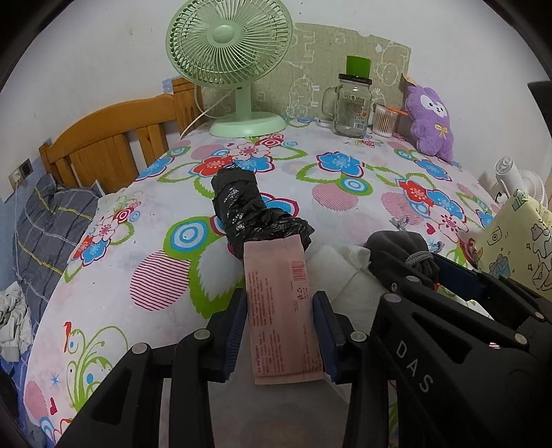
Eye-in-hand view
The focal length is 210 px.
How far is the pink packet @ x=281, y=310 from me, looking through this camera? 116mm
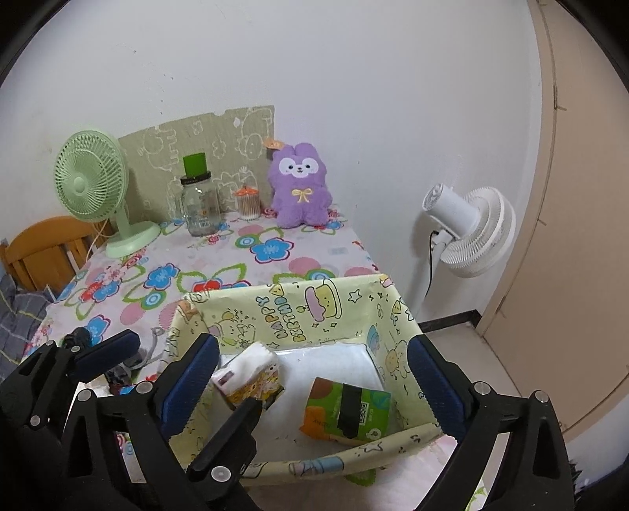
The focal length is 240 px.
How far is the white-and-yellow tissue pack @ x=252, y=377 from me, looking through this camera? 156mm
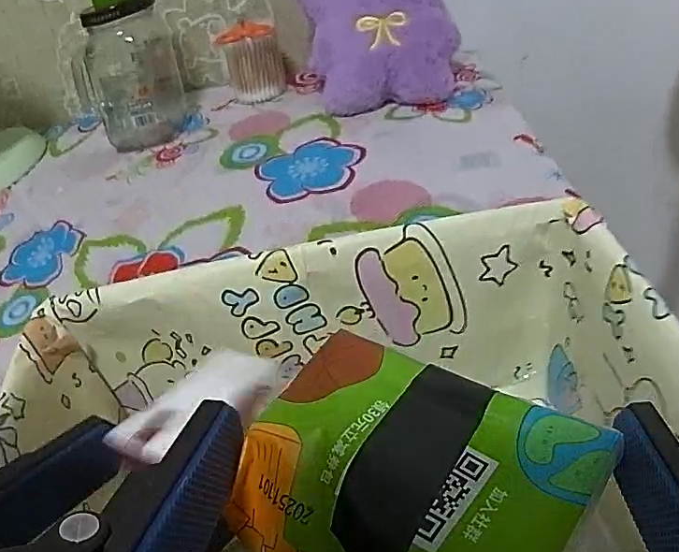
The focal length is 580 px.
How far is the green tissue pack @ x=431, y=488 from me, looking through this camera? 99mm
